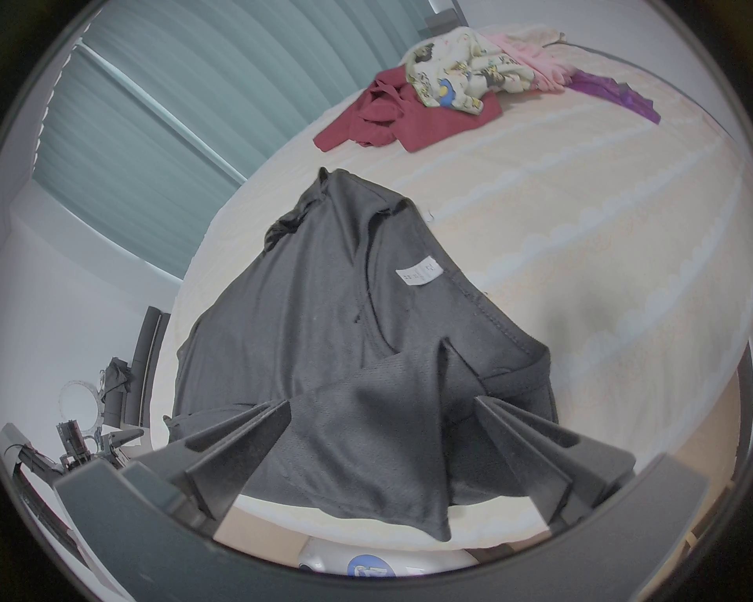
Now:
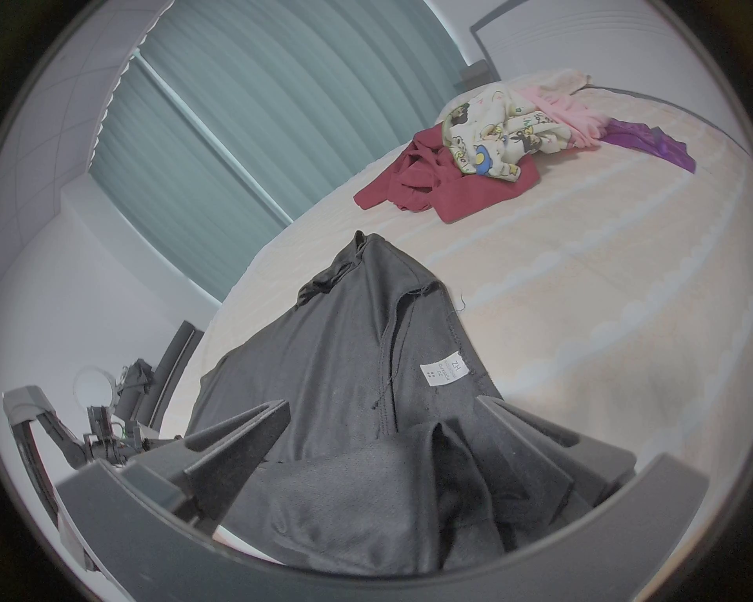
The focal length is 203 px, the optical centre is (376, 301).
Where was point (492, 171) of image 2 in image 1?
[455, 102]
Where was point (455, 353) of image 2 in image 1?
[428, 257]
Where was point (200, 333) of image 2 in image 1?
[167, 315]
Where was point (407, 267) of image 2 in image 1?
[374, 193]
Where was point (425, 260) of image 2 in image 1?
[391, 186]
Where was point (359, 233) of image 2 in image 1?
[322, 170]
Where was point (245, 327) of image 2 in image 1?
[213, 289]
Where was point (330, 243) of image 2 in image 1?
[292, 188]
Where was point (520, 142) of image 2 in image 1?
[483, 78]
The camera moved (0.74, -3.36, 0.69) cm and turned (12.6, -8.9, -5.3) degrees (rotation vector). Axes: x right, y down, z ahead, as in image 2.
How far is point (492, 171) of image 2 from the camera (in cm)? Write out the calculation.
Match in image 1: (455, 102)
Lens distortion: too large to triangulate
Depth ≈ 19.4 cm
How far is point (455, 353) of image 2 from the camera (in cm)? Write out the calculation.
Match in image 1: (428, 257)
Lens distortion: small
Without the rotation = (428, 257) rotated by (-12.6, 8.9, 5.3) degrees = (464, 308)
Parallax in y = 308 − 353 = -45 px
Pixels from centre = 308 − 301 = 7 px
Depth = (focal length × move down − pixels from centre × move ahead) / parallax = (203 × (-3.36) − 7 × 0.69) / (-45) = (-682.08 − 4.83) / (-45) = -686.91 / (-45) = 15.3 cm
